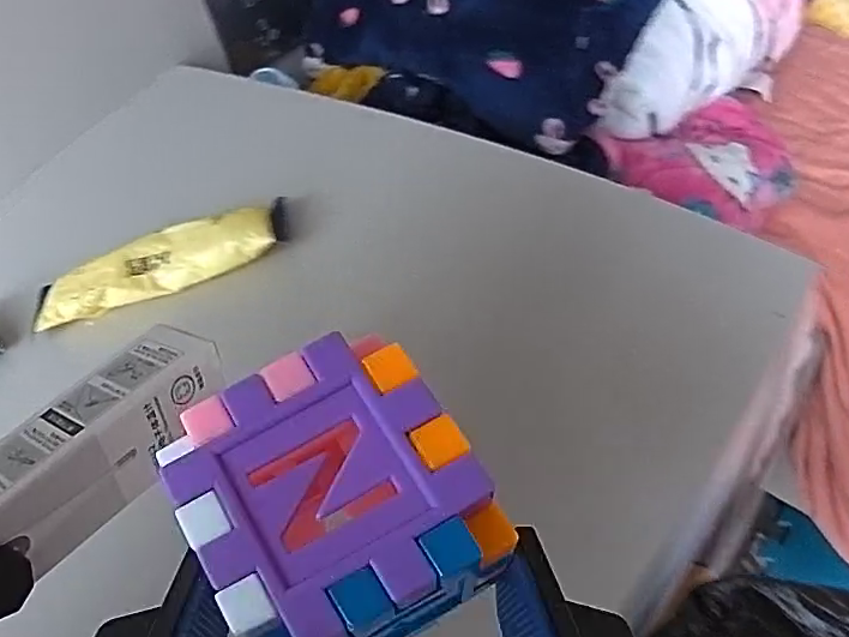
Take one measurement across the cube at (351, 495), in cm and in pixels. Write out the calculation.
Actual size: about 3.9 cm
Endpoints: (205, 573), (465, 435)
Size in the image = sqrt((465 - 205)^2 + (573 - 435)^2) = 294 px
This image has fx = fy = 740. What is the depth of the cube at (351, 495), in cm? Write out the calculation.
Depth = focal length * actual size / size in the image = 740 * 3.9 / 294 = 9.8 cm
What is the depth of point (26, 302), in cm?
40.3
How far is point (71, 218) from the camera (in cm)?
44.8
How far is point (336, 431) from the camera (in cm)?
9.9
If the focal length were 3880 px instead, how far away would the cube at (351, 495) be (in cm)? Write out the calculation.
Depth = focal length * actual size / size in the image = 3880 * 3.9 / 294 = 51.5 cm
